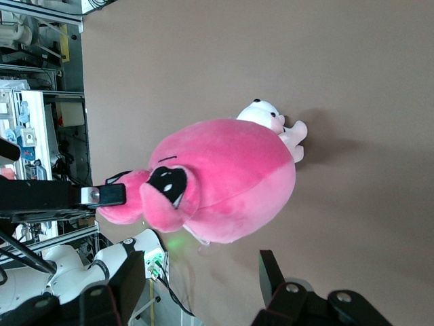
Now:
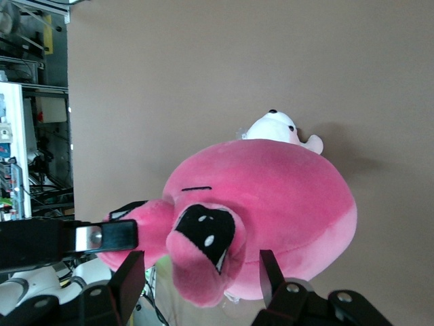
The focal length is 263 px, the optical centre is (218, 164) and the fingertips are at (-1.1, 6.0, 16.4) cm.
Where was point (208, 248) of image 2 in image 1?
[167, 191]
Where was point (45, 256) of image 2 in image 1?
[60, 204]
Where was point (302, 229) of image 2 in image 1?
[242, 180]
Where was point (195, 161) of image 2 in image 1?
[168, 139]
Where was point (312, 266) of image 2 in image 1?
[256, 208]
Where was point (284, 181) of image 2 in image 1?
[229, 146]
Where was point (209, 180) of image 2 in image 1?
[176, 151]
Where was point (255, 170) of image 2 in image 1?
[207, 140]
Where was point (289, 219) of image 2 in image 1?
[232, 173]
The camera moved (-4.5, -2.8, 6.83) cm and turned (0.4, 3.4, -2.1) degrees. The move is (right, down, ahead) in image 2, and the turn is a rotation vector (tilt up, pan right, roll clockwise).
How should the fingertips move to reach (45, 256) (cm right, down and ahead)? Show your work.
Match in image 1: (60, 204)
Lens distortion: small
With the camera's turn undone = (60, 204) rotated by (-0.4, -3.4, 2.1) degrees = (36, 201)
Shift in y = 201 − 256 = -55 px
Pixels from centre = 201 − 164 = 37 px
Depth = (focal length × move down − pixels from centre × move ahead) ÷ shift = (263 × (-2.8) − 37 × 6.83) ÷ (-55) = (-736.4 − 252.71) ÷ (-55) = -989.11 ÷ (-55) = 18.0 cm
Right of the camera ≈ -12.0 cm
Down from the camera ≈ 6.4 cm
From the fingertips = (right, down, depth) − fingertips = (-12.0, 6.4, 18.0) − (-1.1, 6.0, 16.4) = (-10.9, 0.4, 1.6) cm
Between the fingers? no
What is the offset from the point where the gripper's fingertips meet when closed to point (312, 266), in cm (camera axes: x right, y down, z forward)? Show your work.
Match in image 1: (256, 208)
Lens distortion: small
With the camera's turn undone = (256, 208) rotated by (-0.4, -3.4, 2.1) degrees = (239, 211)
Shift in x = 239 − 312 = -73 px
Pixels from centre = 239 − 218 = 21 px
Depth = (focal length × move right − pixels from centre × move ahead) ÷ shift = (263 × (-4.5) − 21 × 6.83) ÷ (-73) = (-1183.5 − 143.43) ÷ (-73) = -1326.93 ÷ (-73) = 18.2 cm
Right of the camera = (x − centre x) × depth ÷ focal length = (312 − 218) × 18.2 ÷ 263 = 6.5 cm
Down from the camera = (y − centre y) × depth ÷ focal length = (266 − 164) × 18.2 ÷ 263 = 7.1 cm
From the fingertips = (right, down, depth) − fingertips = (6.5, 7.1, 18.2) − (-1.1, 6.0, 16.4) = (7.6, 1.1, 1.8) cm
Between the fingers? no
